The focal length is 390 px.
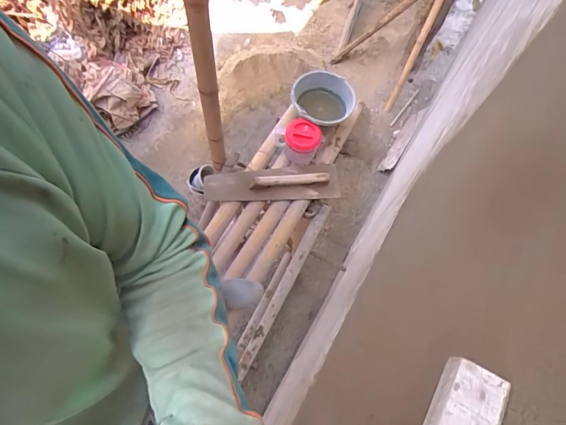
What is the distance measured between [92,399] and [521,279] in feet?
5.46

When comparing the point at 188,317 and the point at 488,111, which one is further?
the point at 488,111

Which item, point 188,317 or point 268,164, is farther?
point 268,164

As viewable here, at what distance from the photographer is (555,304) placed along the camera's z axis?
58.23 inches

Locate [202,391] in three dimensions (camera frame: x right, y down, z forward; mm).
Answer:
(-63, 140, 303)

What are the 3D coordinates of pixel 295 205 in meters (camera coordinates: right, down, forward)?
(0.050, -0.028, 1.574)

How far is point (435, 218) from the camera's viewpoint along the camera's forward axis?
1.75 meters

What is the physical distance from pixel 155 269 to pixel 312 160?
130.5 cm

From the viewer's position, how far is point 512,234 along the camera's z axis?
59.98 inches

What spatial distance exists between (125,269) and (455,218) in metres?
1.62

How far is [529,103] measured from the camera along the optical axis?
3.947 feet

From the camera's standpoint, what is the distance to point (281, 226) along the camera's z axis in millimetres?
1575

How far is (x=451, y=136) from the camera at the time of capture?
1.47m

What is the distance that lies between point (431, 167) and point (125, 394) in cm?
153.2

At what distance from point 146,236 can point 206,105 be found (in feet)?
3.52

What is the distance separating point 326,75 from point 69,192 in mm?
1422

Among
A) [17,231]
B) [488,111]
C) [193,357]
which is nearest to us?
[17,231]

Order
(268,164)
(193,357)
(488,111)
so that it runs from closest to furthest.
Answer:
(193,357) < (488,111) < (268,164)

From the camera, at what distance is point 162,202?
35.1 centimetres

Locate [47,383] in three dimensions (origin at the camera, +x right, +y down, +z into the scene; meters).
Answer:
(-0.147, 0.107, 0.241)

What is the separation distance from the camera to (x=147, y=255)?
335mm

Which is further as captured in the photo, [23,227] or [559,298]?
[559,298]

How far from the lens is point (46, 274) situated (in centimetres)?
22.1
